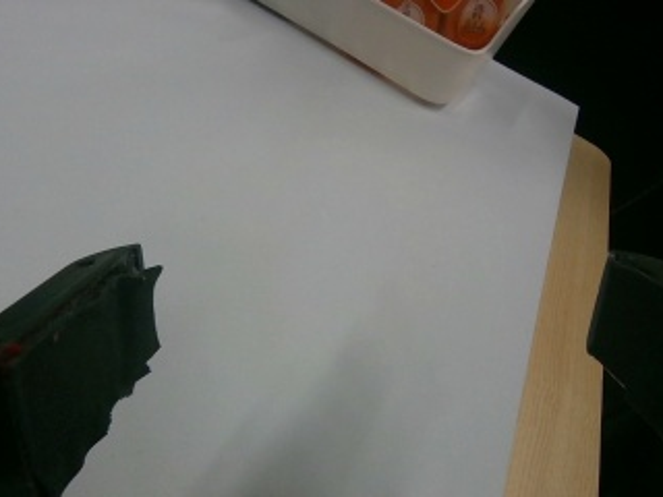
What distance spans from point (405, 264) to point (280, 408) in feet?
0.332

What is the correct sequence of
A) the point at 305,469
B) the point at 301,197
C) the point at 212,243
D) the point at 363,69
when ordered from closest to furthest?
the point at 305,469 < the point at 212,243 < the point at 301,197 < the point at 363,69

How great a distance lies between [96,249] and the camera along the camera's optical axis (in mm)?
169

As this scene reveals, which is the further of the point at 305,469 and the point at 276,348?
the point at 276,348

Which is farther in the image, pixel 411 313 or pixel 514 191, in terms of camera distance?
pixel 514 191

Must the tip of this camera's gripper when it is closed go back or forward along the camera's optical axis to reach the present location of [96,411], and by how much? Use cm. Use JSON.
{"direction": "back", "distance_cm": 4.0}

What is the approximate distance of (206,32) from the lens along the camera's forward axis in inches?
12.44

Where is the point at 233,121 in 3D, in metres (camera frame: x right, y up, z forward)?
(-0.056, 0.072, 0.255)

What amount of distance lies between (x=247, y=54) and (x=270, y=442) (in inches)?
10.36

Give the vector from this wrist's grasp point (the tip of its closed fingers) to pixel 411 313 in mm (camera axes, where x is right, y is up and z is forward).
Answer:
(27, -22, 90)

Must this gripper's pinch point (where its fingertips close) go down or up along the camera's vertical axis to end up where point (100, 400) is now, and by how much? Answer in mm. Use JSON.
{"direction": "down", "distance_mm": 18}

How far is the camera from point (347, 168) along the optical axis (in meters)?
0.262

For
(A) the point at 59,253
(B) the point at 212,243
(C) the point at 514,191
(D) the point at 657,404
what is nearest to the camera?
(D) the point at 657,404

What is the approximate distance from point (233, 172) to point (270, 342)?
0.317 feet

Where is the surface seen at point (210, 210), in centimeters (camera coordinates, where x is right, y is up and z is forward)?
(-5.5, 1.7, 20.3)

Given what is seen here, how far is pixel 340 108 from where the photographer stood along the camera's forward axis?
308 millimetres

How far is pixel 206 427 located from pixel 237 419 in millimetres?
10

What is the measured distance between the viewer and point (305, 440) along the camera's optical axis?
0.149m

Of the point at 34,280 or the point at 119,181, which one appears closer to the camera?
the point at 34,280

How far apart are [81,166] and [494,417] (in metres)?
0.203

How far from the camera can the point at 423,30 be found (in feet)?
1.038

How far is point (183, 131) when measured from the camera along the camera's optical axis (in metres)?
0.234

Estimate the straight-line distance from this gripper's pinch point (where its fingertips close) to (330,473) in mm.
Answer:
73

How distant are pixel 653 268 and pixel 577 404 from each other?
0.176 m

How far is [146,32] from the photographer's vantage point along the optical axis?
0.288m

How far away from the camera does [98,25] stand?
0.274 m

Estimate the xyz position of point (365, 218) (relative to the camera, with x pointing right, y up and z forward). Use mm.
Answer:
(18, 16, 238)
